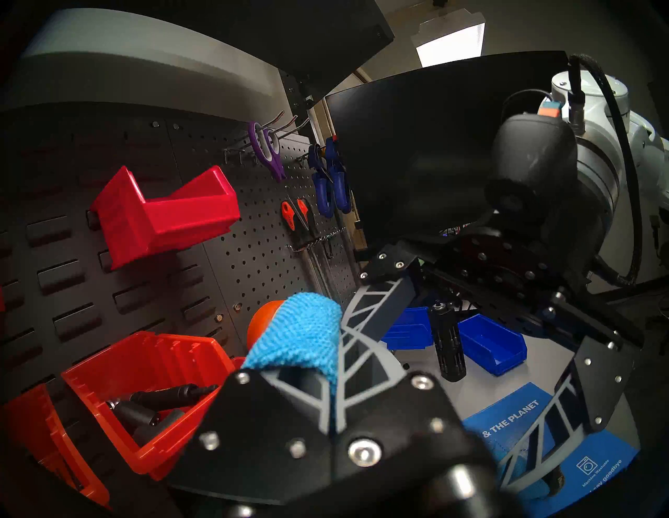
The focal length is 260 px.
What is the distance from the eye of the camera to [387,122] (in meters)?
0.524

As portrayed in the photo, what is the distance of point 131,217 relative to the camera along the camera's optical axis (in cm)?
20.0

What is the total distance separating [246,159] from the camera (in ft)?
1.599

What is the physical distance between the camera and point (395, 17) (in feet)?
5.059

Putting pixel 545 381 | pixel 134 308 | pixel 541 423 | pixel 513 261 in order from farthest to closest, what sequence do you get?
pixel 545 381 > pixel 134 308 > pixel 513 261 > pixel 541 423

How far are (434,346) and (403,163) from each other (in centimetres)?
57.4

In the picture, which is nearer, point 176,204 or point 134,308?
point 176,204

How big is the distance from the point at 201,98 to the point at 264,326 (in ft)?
1.827

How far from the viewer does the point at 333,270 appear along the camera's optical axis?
690 mm

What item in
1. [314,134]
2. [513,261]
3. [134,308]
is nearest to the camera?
[513,261]

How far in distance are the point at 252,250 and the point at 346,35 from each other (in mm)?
581

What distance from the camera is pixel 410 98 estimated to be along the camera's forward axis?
50.6 centimetres

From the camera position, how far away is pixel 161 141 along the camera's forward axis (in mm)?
337

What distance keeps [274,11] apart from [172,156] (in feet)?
1.216

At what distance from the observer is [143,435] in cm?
16.4

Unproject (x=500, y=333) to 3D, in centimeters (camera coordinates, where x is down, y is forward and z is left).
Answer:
(20.5, 66.2, -46.5)

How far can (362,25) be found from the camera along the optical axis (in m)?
0.531

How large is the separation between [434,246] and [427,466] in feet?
0.416

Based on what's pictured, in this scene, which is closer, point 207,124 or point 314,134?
point 207,124

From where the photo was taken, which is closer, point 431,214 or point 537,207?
point 537,207

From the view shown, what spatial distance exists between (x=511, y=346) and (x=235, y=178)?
779 mm

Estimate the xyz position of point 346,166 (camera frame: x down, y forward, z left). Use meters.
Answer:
(-0.209, 0.560, -0.029)

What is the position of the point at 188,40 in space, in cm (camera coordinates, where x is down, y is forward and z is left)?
(-55.7, 51.7, 36.7)
